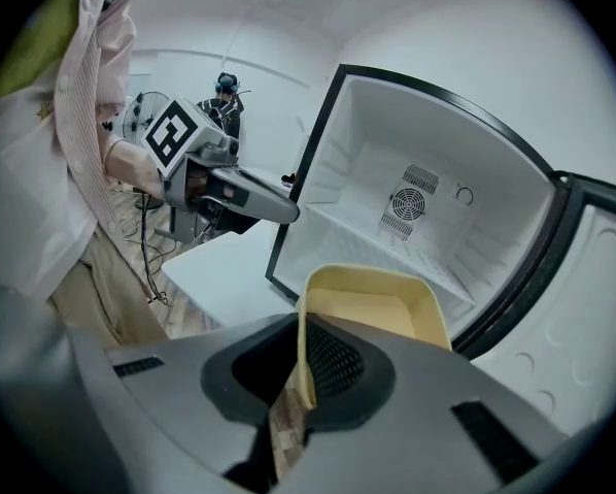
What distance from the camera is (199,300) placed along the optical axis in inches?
11.10

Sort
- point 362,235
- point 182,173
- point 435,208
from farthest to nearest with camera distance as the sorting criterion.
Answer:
point 435,208 → point 362,235 → point 182,173

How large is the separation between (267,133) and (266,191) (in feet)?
7.248

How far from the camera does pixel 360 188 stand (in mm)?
403

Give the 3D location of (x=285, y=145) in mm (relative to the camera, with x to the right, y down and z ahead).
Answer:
(-282, -1292, 1756)

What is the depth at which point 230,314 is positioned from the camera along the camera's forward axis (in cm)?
29.2

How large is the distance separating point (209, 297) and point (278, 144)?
6.789ft

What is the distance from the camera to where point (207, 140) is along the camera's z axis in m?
0.127

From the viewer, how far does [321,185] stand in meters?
0.291

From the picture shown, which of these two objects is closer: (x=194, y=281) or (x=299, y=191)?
(x=299, y=191)

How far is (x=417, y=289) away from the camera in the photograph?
0.501 ft

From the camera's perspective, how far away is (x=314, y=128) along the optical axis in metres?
0.217

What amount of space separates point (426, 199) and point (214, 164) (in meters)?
0.439

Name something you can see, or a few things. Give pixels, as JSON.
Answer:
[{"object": "yellow container", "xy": [382, 302]}]

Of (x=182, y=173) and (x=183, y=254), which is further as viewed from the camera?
(x=183, y=254)

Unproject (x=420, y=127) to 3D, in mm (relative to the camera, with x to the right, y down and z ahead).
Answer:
(210, -218, 204)

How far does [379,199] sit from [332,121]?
251 mm

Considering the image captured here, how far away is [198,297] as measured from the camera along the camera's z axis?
0.939 feet
